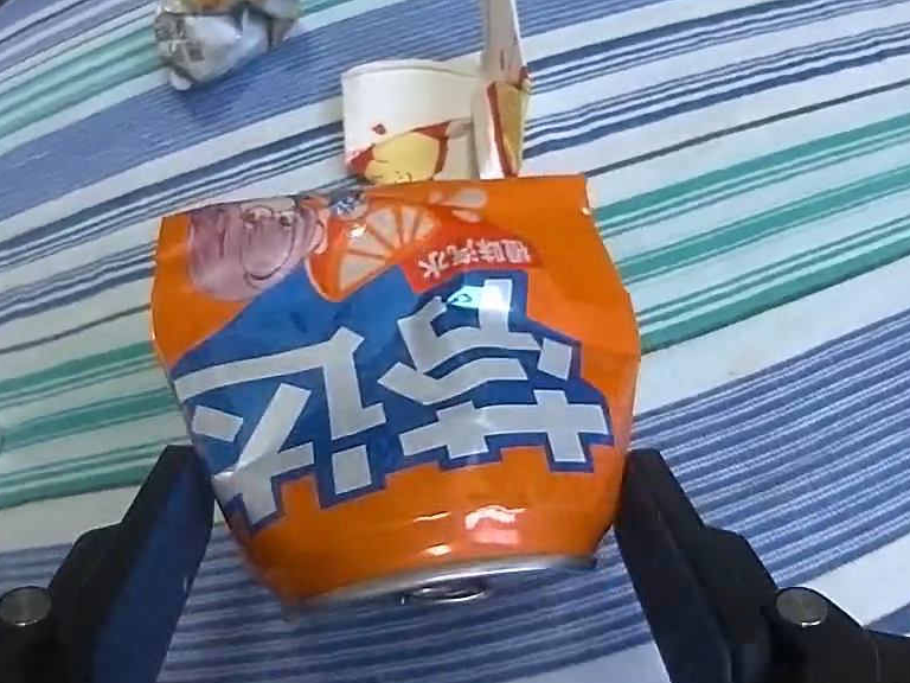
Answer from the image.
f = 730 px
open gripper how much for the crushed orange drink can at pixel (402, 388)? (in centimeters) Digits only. 7.3
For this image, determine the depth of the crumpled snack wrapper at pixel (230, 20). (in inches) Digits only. 10.3
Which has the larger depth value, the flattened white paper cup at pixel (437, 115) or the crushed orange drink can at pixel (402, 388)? flattened white paper cup
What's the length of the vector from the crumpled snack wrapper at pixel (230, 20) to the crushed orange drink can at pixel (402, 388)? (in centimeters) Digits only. 20.6
